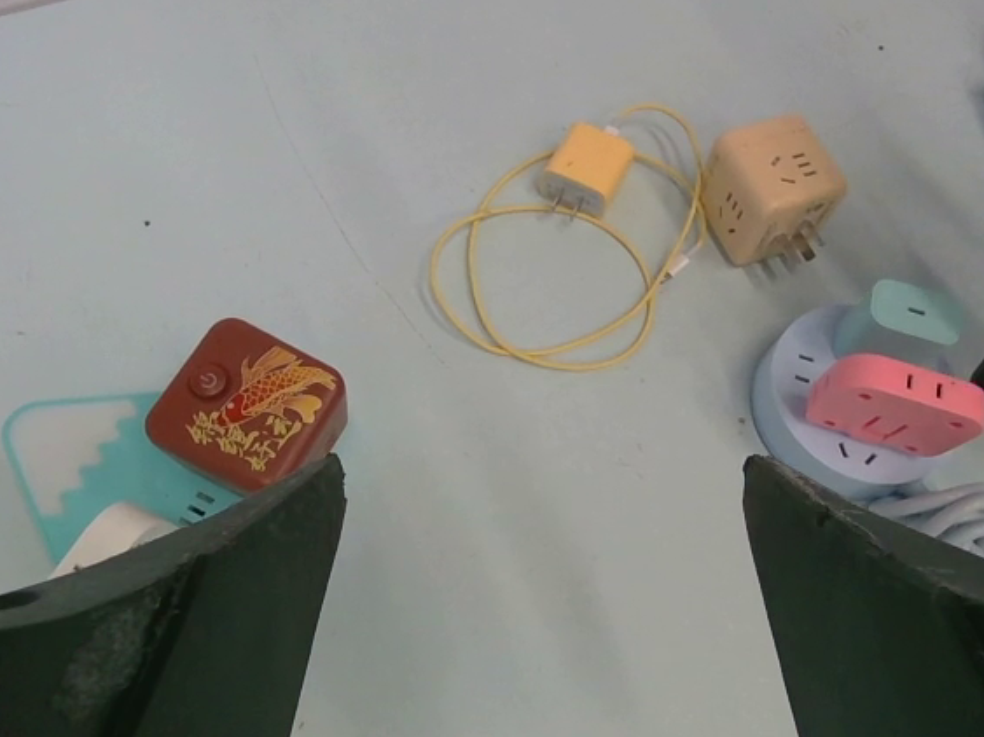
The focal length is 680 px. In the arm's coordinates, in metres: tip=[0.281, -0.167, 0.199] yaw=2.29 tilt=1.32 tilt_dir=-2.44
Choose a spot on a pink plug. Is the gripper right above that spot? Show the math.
Pink plug: pixel (871, 397)
Going straight down, the gripper lands at: (519, 602)
Gap right in the picture ~ 0.147 m
Gap up in the picture ~ 0.074 m
Picture right, in the arm's axes = (cos(yaw), sin(yaw)) = (cos(2.29), sin(2.29)) = (-0.659, 0.752)
Picture up, in the arm's axes = (-sin(yaw), cos(yaw)) = (-0.752, -0.659)
Move = gap right * picture right + gap up * picture up = 0.147 * (-0.659, 0.752) + 0.074 * (-0.752, -0.659) = (-0.153, 0.062) m
New position = tip + move = (0.281, -0.167) + (-0.153, 0.062) = (0.128, -0.105) m
Length of the move = sqrt((-0.153)**2 + 0.062**2) = 0.165 m
Lined up (within 0.02 m)? 0.165 >= 0.02, so no
